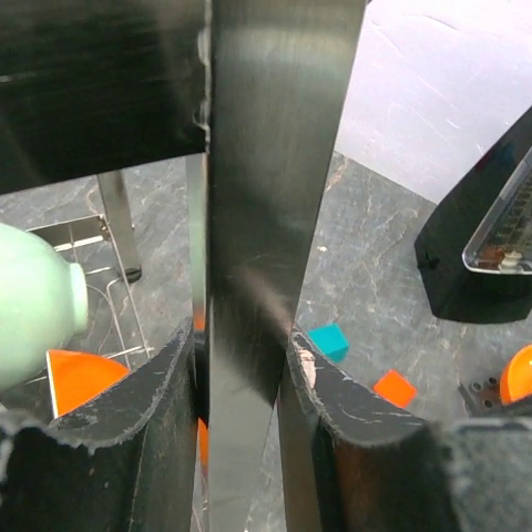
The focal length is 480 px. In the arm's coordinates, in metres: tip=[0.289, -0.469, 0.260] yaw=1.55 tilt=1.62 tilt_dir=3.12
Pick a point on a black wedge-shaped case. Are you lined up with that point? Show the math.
Black wedge-shaped case: pixel (510, 216)
Where the gripper would land if lowered vertically: (225, 529)
Error right in the picture ≈ 0.220 m
Error up in the picture ≈ 0.195 m
Picture right, in the arm's axes = (cos(yaw), sin(yaw)) = (cos(1.55), sin(1.55)) = (0.021, 1.000)
Picture up, in the arm's axes = (-sin(yaw), cos(yaw)) = (-1.000, 0.021)
Move = error right × picture right + error up × picture up = 0.220 × (0.021, 1.000) + 0.195 × (-1.000, 0.021) = (-0.190, 0.224) m
New position = tip + move = (0.289, -0.469) + (-0.190, 0.224) = (0.099, -0.245) m
Length of the move = √((-0.190)² + 0.224²) = 0.294 m
Lined up (within 0.02 m)? 0.294 ≥ 0.02, so no
